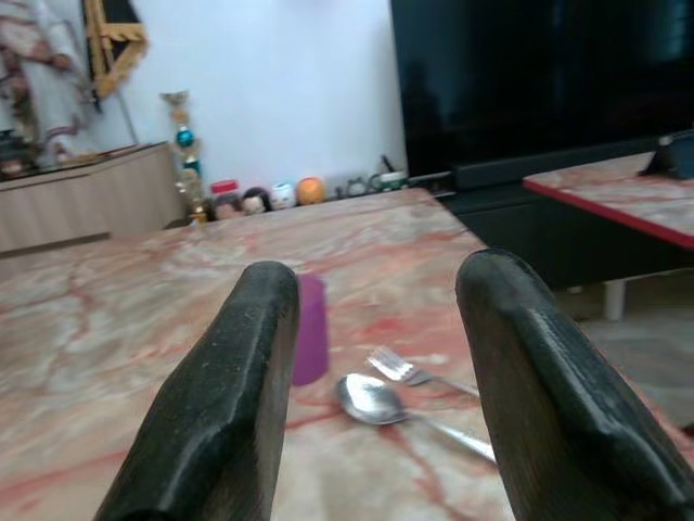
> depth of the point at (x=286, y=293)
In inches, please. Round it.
Depth: 4 in.
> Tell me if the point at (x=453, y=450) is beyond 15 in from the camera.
no
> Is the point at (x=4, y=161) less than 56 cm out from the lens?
no
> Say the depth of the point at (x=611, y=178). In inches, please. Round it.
34 in, roughly.
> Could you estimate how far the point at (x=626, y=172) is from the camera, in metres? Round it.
I'd say 0.88 m.
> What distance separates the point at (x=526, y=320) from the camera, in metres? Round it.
The point at (x=526, y=320) sits about 0.07 m away.
